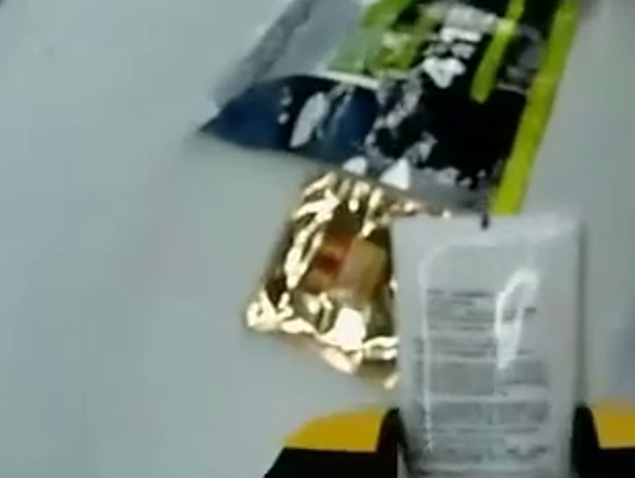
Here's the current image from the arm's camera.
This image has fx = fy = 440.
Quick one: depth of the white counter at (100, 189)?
220 mm

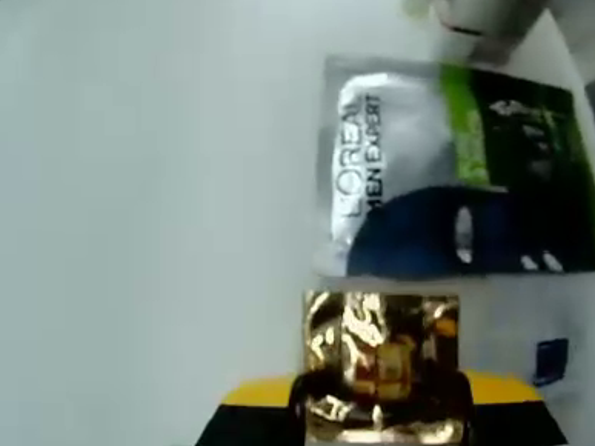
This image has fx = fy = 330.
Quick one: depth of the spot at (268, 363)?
126 mm

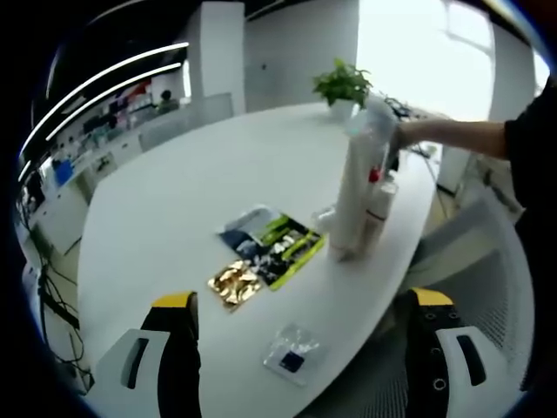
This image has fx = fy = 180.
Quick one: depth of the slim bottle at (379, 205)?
212 mm

